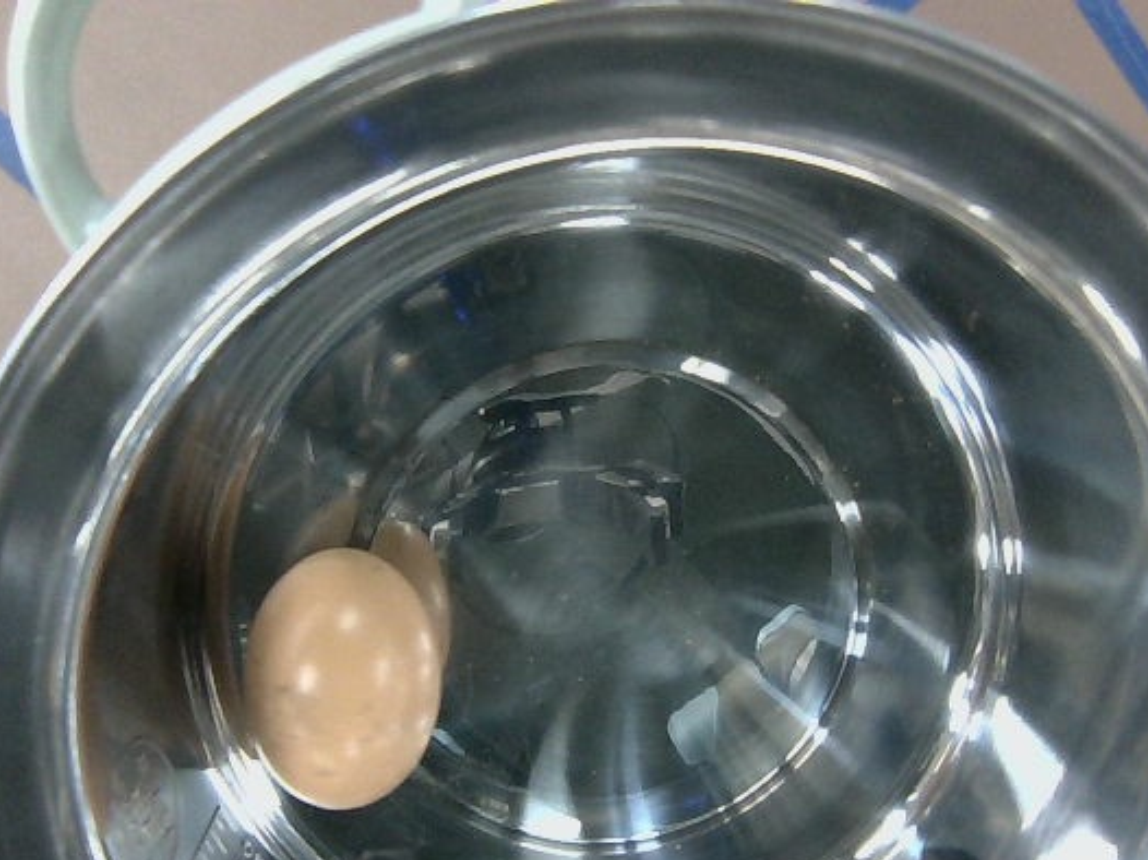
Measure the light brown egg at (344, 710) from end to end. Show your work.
Actual size ≈ 6.1 cm
Edges: (344, 548), (344, 808)
Apparent size = 808 − 548 = 260 px
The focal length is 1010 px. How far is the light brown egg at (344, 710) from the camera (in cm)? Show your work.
Distance = focal length × actual size ÷ apparent size = 1010 × 6.1 ÷ 260 = 23.7 cm
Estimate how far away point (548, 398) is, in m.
0.256
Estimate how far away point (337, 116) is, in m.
0.142
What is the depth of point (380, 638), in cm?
23.3
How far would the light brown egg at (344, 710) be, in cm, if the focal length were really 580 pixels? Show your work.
Distance = focal length × actual size ÷ apparent size = 580 × 6.1 ÷ 260 = 13.6 cm
